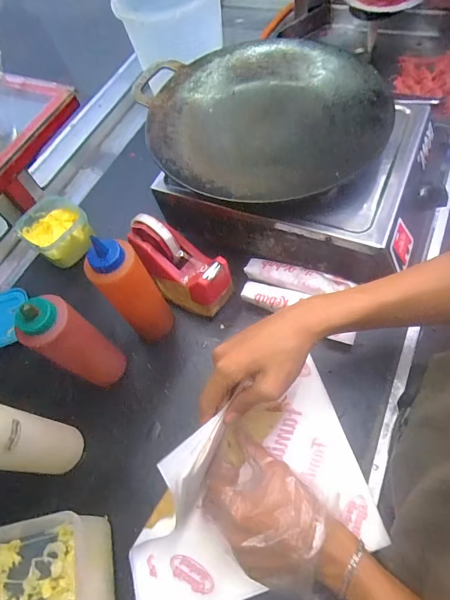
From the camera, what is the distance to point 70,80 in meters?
1.916

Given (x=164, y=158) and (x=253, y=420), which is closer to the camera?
(x=253, y=420)

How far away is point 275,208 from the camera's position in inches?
18.36

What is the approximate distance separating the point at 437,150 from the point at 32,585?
2.657 feet

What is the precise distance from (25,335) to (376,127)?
488 millimetres

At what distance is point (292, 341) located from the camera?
0.364 m

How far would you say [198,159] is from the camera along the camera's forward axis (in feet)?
1.573

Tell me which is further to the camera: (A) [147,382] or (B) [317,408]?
(A) [147,382]

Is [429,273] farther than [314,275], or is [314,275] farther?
[314,275]

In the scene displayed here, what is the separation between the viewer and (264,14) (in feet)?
3.027

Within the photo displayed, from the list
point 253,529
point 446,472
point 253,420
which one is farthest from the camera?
point 253,420

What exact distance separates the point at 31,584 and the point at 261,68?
0.760m

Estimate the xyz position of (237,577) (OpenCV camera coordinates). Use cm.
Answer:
(1.3, 30.1, 39.1)

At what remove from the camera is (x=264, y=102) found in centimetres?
51.0

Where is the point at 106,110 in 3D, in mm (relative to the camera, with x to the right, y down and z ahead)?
(-270, -432, 824)

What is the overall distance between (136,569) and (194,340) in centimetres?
27.7

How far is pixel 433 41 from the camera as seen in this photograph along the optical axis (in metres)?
0.702

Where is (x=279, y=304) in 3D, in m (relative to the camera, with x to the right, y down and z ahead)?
(0.076, 0.006, 0.507)

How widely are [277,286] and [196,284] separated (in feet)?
0.401

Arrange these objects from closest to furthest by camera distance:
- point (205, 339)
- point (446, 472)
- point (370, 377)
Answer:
point (446, 472)
point (370, 377)
point (205, 339)

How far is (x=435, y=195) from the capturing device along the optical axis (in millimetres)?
500

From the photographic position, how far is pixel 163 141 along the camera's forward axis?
19.44 inches

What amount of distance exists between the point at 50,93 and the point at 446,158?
59.9 cm
